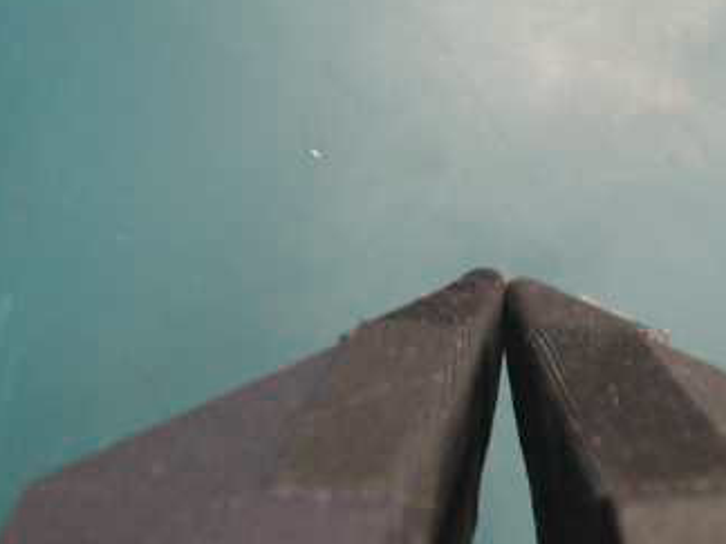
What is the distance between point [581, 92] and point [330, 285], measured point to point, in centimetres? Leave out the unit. 6.0
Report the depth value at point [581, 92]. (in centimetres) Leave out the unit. 25.4
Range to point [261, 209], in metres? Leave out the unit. 0.241
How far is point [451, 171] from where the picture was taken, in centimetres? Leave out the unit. 24.5
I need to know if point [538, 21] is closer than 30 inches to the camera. yep
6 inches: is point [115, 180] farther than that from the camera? yep
